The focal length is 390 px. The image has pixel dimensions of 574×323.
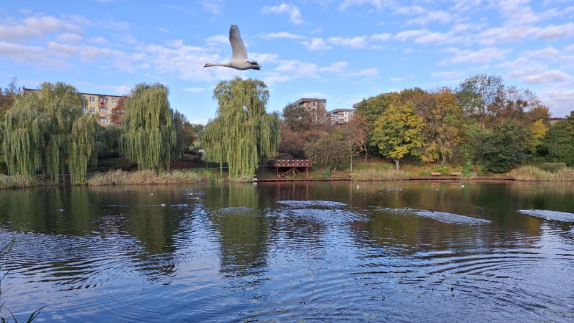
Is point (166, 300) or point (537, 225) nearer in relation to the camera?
point (166, 300)

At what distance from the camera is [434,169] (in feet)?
164

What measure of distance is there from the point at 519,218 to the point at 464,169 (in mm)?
31912

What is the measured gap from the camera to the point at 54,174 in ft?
117

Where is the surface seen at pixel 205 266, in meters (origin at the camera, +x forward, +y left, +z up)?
(11.42, 2.42, -3.11)

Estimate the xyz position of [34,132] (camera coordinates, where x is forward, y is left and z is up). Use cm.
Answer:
(3300, 2160, 245)

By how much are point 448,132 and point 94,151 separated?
41.5m

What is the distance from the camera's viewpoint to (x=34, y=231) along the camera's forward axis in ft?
51.9

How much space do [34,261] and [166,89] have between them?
2991 cm

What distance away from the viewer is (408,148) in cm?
5075

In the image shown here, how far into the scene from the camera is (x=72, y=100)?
40438mm

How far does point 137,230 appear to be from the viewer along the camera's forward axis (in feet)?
53.6

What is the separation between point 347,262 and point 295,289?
8.85 feet

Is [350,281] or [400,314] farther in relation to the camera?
[350,281]

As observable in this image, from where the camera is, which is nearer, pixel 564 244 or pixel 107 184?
pixel 564 244

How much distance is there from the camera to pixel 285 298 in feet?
29.3

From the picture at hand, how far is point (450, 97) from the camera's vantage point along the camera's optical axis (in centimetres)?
5219

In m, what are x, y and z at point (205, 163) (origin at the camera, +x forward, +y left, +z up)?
(51.88, 10.97, -0.32)

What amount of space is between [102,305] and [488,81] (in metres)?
60.7

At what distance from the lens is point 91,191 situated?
3206 centimetres

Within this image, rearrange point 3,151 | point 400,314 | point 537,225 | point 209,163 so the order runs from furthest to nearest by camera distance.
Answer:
point 209,163
point 3,151
point 537,225
point 400,314

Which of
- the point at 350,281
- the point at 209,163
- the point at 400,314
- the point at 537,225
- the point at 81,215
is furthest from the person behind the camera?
the point at 209,163

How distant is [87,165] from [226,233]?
3250cm
